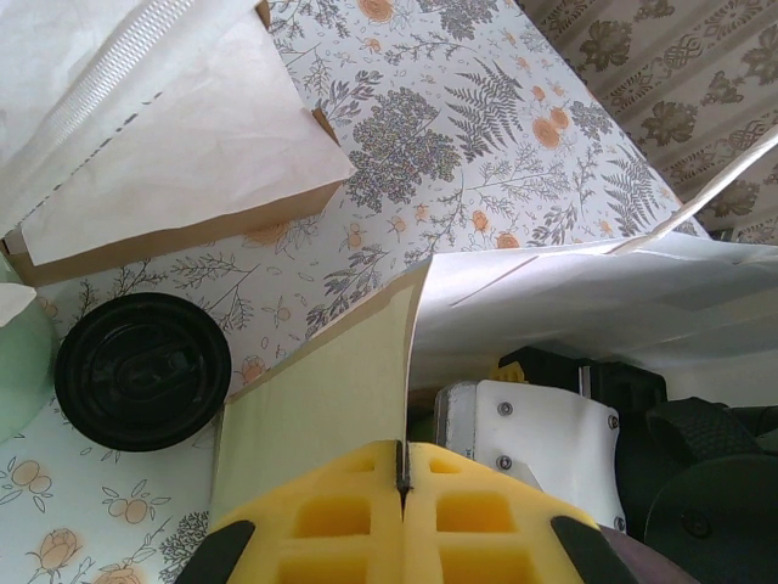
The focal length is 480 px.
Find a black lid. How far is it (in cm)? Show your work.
Position in the image: (141, 377)
Edge pixels: (142, 293), (142, 450)
Size in the image = 450 - 293 = 157 px
True size ~ 9.0 cm
Depth = focal length * true size / size in the image = 480 * 9.0 / 157 = 27.5 cm
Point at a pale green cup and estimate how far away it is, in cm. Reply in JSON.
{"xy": [28, 340], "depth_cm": 21.1}
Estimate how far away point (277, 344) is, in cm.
34.2
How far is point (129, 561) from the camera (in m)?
0.27
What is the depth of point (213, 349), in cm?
29.2
